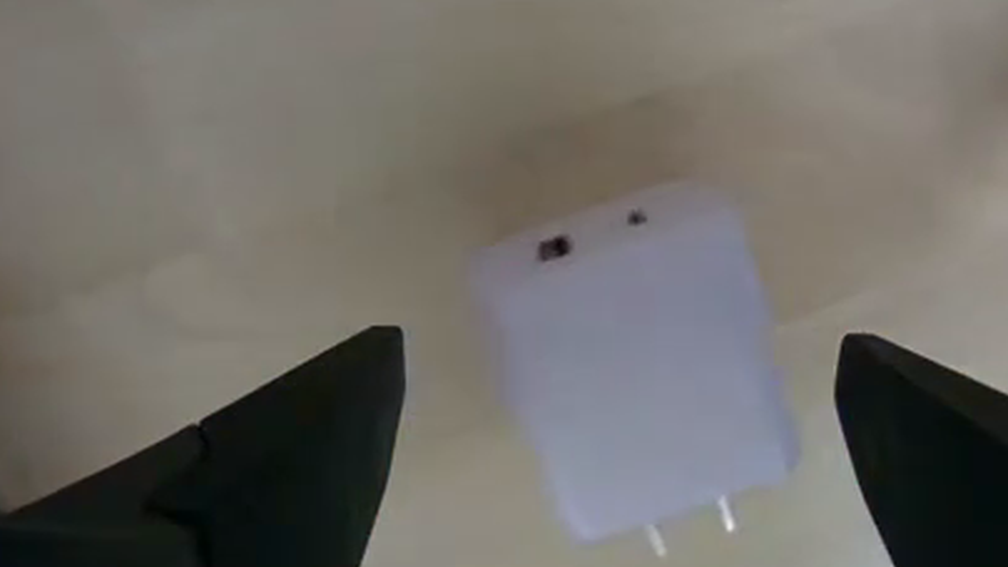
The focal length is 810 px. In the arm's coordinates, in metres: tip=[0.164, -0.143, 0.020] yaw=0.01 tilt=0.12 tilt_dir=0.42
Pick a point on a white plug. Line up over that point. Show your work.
White plug: at (640, 359)
Going straight down, the gripper lands at: (606, 338)
Error right in the image ≈ 0.006 m
Error up in the image ≈ -0.004 m
Image right, in the arm's axes = (cos(yaw), sin(yaw)) = (cos(0.01), sin(0.01)) = (1.000, 0.010)
Image up, in the arm's axes = (-sin(yaw), cos(yaw)) = (-0.010, 1.000)
Move = error right · image right + error up · image up = 0.006 · (1.000, 0.010) + (-0.004) · (-0.010, 1.000) = (0.006, -0.004) m
Target = tip + move = (0.164, -0.143) + (0.006, -0.004) = (0.170, -0.147) m
Distance to move = √(0.006² + (-0.004)²) = 0.007 m
Lined up to begin with (within 0.02 m)? 0.007 < 0.02, so yes
